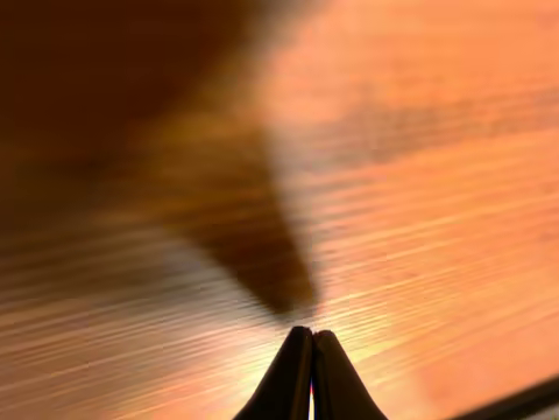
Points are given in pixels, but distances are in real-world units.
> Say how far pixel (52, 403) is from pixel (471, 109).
Around 4.4 inches, point to point.
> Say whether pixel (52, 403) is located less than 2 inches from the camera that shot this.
no
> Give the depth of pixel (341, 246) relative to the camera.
It's roughly 3.2 inches from the lens.
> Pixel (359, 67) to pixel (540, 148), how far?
Looks like 2.0 inches.
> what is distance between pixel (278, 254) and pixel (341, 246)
Around 0.6 inches.
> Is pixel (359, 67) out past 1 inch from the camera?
yes
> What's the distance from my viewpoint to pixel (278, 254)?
I'd estimate 3.0 inches.
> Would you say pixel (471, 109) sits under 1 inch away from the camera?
no
